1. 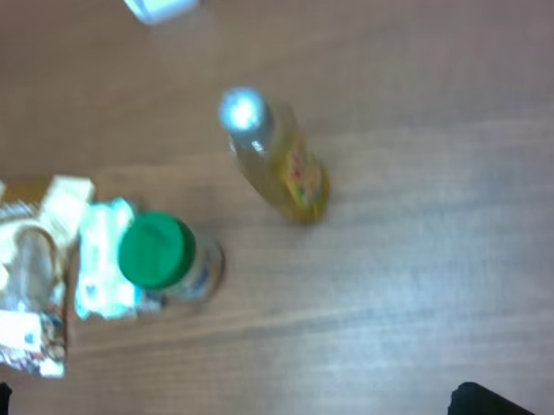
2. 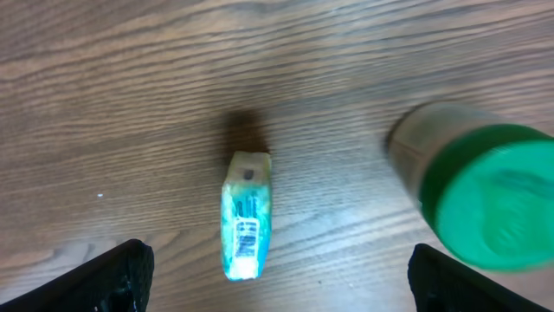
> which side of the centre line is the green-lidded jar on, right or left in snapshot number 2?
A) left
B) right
B
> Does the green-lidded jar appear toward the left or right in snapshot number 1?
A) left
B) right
A
